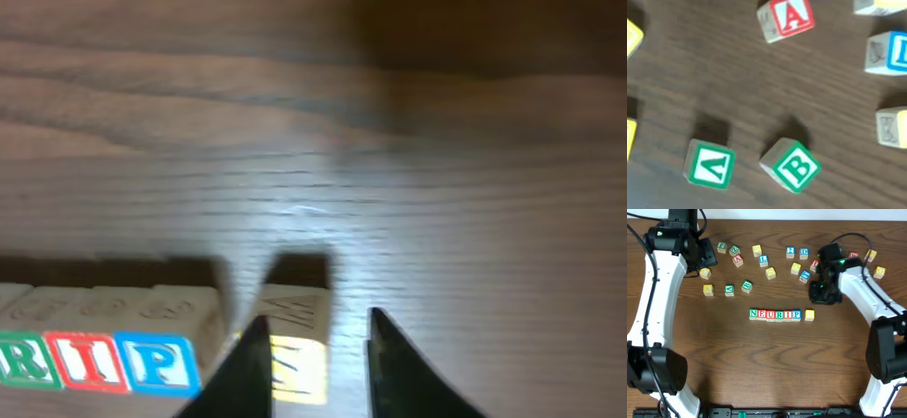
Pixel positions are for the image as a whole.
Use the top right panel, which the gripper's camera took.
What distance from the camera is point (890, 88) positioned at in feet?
1.198

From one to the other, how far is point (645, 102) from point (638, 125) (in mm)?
19

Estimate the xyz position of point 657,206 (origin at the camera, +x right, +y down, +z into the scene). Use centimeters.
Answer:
(-8.8, 8.2, 29.9)

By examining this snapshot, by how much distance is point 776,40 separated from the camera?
0.329 metres

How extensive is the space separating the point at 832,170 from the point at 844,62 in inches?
3.64

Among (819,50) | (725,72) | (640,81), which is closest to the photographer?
(640,81)

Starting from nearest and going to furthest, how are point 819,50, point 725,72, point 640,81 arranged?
point 640,81 < point 725,72 < point 819,50

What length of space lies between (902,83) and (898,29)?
0.047 meters

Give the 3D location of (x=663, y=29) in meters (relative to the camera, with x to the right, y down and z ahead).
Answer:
(-0.082, -0.060, 0.298)

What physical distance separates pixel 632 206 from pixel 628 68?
0.110 metres

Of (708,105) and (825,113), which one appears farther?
(825,113)

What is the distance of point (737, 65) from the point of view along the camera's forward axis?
1.045 ft

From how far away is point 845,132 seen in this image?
0.352 m

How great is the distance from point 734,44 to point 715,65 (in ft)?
0.077

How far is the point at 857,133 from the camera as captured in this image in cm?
35.5

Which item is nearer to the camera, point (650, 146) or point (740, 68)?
point (650, 146)

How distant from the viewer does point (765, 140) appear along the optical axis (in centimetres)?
32.8

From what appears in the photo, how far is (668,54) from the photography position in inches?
11.79

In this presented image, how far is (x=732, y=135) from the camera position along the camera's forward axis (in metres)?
0.318

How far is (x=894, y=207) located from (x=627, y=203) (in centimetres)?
23.2

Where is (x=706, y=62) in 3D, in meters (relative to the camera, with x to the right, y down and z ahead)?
(-0.050, -0.034, 0.310)

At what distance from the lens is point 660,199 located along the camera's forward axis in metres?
0.299

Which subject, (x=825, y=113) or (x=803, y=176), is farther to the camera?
(x=825, y=113)
